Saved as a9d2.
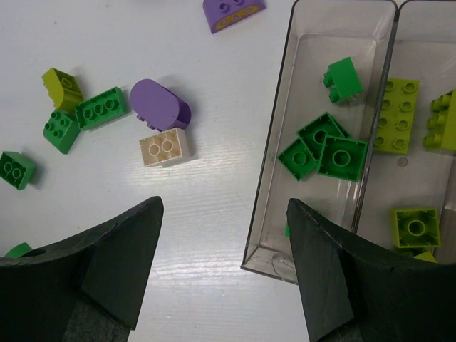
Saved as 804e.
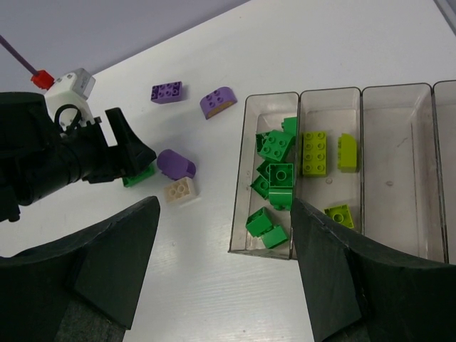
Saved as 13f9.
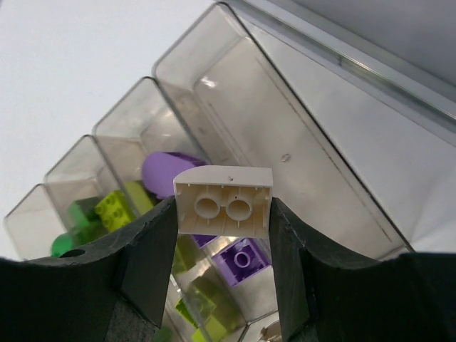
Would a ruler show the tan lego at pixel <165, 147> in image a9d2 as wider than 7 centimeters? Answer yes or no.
No

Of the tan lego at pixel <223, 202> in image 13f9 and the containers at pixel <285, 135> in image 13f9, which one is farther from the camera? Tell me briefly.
The containers is further away.

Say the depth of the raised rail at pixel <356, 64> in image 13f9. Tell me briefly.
Roughly 23.0 centimeters from the viewpoint.

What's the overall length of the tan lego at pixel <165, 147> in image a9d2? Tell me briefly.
Somewhere around 5.0 centimeters.

